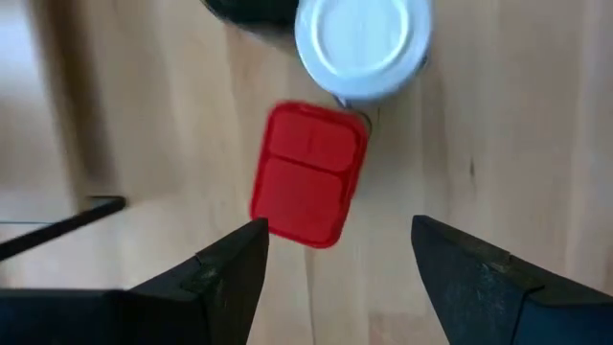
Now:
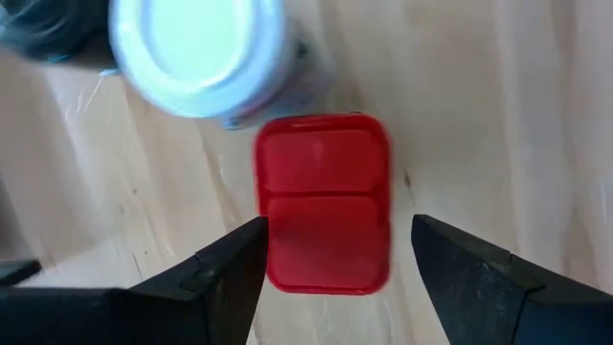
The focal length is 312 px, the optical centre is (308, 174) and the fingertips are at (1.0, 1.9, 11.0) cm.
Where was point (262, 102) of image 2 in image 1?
[391, 97]
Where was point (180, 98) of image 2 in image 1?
[333, 79]
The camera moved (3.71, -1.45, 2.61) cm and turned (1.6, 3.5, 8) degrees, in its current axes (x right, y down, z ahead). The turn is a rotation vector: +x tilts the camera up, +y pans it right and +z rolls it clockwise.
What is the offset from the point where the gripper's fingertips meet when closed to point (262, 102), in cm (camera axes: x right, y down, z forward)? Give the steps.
In image 1: (391, 97)
Lens distortion: small
With the camera's turn undone = (391, 97) rotated by (-1.6, -3.5, -8) degrees = (360, 98)
Parallax in x = 360 - 262 = 98 px
Pixels from centre = 360 - 308 = 52 px
Depth = (focal length * move right - pixels from centre * move ahead) / parallax = (312 * 3.71 - 52 * 2.61) / 98 = (1157.52 - 135.72) / 98 = 1021.8 / 98 = 10.4 cm
Right of the camera = (x - centre x) * depth / focal length = (262 - 308) * 10.4 / 312 = -1.5 cm
Down from the camera = (y - centre y) * depth / focal length = (102 - 174) * 10.4 / 312 = -2.4 cm
Offset = (right, down, depth) - fingertips = (-1.5, -2.4, 10.4) - (1.0, 1.9, 11.0) = (-2.5, -4.3, -0.6) cm
Between the fingers? no
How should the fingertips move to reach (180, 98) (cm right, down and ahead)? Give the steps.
In image 1: (333, 79)
Lens distortion: small
With the camera's turn undone = (333, 79) rotated by (-1.6, -3.5, -8) degrees = (301, 87)
Parallax in x = 301 - 180 = 121 px
Pixels from centre = 301 - 308 = -7 px
Depth = (focal length * move right - pixels from centre * move ahead) / parallax = (312 * 3.71 - (-7) * 2.61) / 121 = (1157.52 - (-18.27)) / 121 = 1175.79 / 121 = 9.7 cm
Right of the camera = (x - centre x) * depth / focal length = (180 - 308) * 9.7 / 312 = -4.0 cm
Down from the camera = (y - centre y) * depth / focal length = (98 - 174) * 9.7 / 312 = -2.4 cm
Offset = (right, down, depth) - fingertips = (-4.0, -2.4, 9.7) - (1.0, 1.9, 11.0) = (-5.0, -4.3, -1.3) cm
Between the fingers? no
